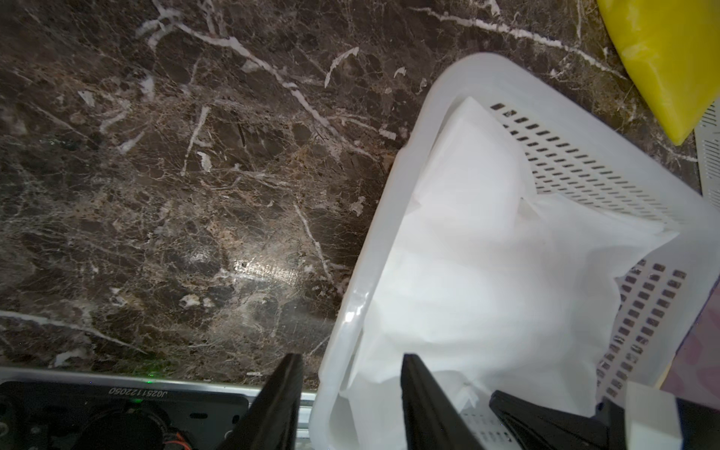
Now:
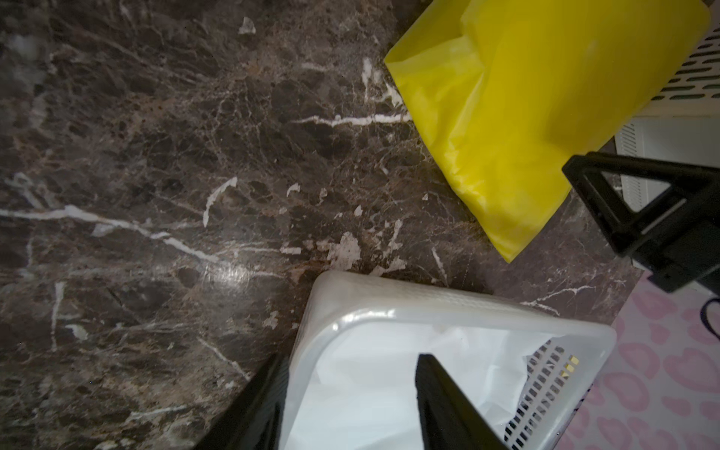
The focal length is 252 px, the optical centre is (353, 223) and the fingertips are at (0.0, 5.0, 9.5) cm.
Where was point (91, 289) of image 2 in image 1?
[226, 121]
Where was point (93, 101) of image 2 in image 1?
out of view
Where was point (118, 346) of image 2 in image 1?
[230, 188]
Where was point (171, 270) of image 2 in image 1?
[290, 123]
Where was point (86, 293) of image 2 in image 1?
[221, 124]
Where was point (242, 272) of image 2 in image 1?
[344, 143]
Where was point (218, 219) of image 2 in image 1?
[337, 83]
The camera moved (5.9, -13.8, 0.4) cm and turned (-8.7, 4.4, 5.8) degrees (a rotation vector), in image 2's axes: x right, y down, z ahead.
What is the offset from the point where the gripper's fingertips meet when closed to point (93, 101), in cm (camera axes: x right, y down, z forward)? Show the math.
Same point in image 1: out of view, so can't triangulate
Depth by eye ≈ 14.6 cm
Right of the camera ≈ -15.1 cm
Down from the camera ≈ -6.7 cm
From the fingertips = (right, down, depth) - fingertips = (-15.1, -6.7, 14.6) - (0.0, 5.0, 9.5) = (-15.1, -11.7, 5.1) cm
If I closed now, would that point be between the fingertips? no
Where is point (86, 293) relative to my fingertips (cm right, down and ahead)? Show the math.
Same point in image 1: (221, 124)
Lens distortion: small
Corrected for the turn = (221, 124) rotated by (8.7, -4.4, -5.8) degrees = (171, 88)
Disparity in y = 88 - 293 = -205 px
Pixels from centre = 88 - 223 = -135 px
Depth = (focal length · move down - pixels from centre · move ahead) / disparity = (252 · (-13.8) - (-135) · 0.4) / (-205) = (-3477.6 - (-54)) / (-205) = -3423.6 / (-205) = 16.7 cm
Right of the camera ≈ -17.7 cm
Down from the camera ≈ 4.3 cm
From the fingertips = (right, down, depth) - fingertips = (-17.7, 4.3, 16.7) - (0.0, 5.0, 9.5) = (-17.7, -0.7, 7.2) cm
If I closed now, would that point be between the fingertips? no
